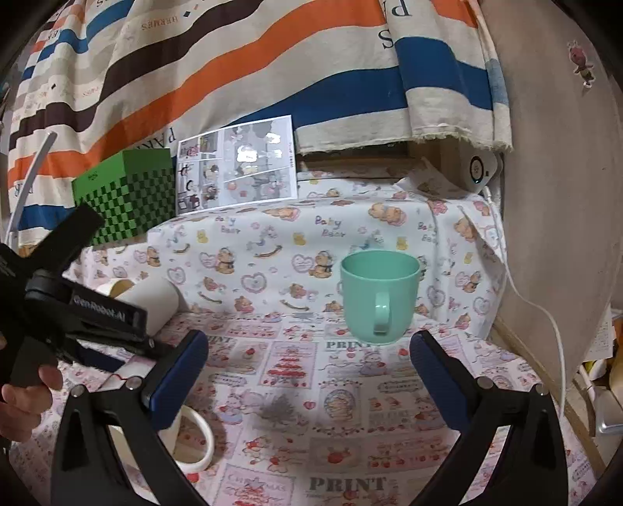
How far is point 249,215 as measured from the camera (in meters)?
0.29

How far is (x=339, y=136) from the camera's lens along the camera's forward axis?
29.9 centimetres

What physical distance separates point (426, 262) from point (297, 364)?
209 mm

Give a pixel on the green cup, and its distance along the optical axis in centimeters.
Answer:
(380,296), 20.6 centimeters

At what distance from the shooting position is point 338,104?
0.27m

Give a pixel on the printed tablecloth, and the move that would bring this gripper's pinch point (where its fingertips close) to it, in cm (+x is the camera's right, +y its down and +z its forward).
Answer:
[312, 389], offset (0.1, 8.5, 7.5)

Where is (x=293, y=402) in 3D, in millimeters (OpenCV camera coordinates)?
(-15, 128, 191)

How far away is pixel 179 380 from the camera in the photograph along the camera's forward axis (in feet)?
0.24

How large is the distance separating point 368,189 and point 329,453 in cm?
35.4

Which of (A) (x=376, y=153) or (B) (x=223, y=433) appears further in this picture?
(A) (x=376, y=153)

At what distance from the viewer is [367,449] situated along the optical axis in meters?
0.14

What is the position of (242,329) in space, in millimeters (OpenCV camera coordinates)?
(-92, 92, 309)

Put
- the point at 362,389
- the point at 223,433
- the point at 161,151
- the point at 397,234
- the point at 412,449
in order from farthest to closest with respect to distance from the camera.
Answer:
the point at 161,151 → the point at 397,234 → the point at 362,389 → the point at 223,433 → the point at 412,449

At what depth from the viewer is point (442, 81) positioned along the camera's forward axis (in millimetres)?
158

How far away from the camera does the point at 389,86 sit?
0.24m

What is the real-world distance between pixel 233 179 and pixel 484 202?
398mm

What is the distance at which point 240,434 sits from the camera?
0.16 meters

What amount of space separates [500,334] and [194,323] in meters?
0.46
